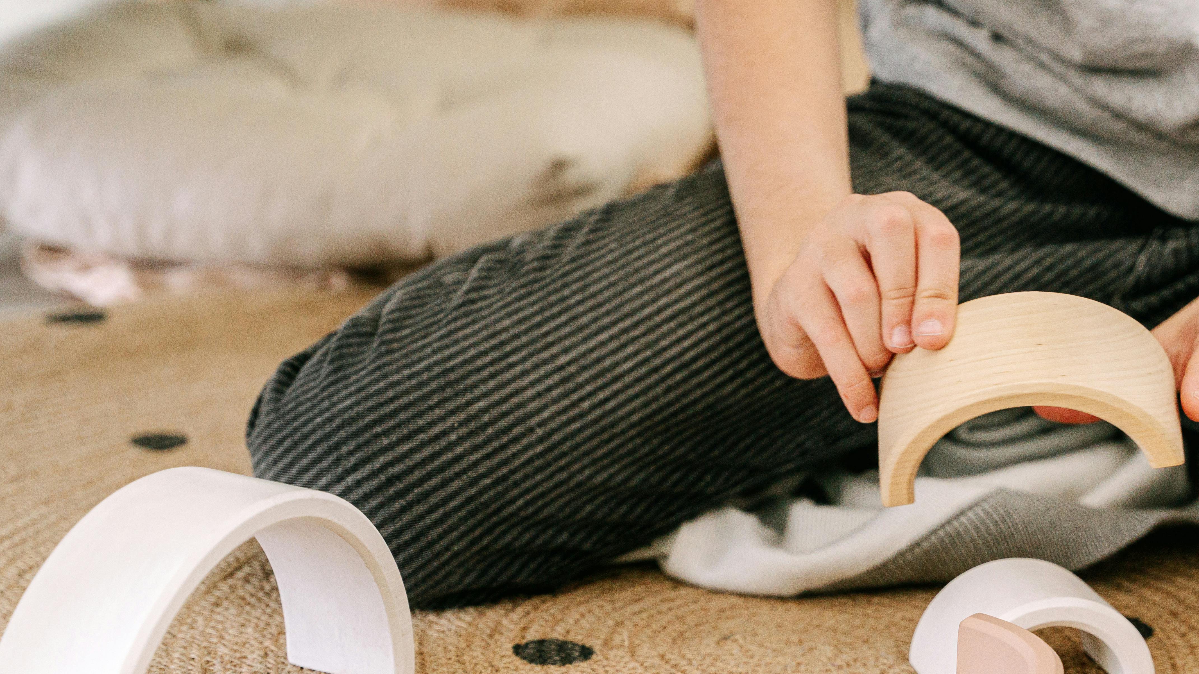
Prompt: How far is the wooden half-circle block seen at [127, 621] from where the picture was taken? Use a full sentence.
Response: The wooden half-circle block seen at [127, 621] has a depth from the camera of 68.3 cm.

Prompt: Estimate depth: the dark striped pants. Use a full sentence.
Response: The dark striped pants lies at roughly 90.8 cm from the camera.

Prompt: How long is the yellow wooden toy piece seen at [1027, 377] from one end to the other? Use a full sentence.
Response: Lengthwise, the yellow wooden toy piece seen at [1027, 377] comes in at around 9.7 cm.

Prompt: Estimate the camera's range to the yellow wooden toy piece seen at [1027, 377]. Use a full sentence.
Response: The distance from the camera to the yellow wooden toy piece seen at [1027, 377] is 74.4 cm.

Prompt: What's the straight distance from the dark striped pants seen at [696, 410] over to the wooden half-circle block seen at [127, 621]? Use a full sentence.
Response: The distance from the dark striped pants seen at [696, 410] to the wooden half-circle block seen at [127, 621] is 28.4 cm.

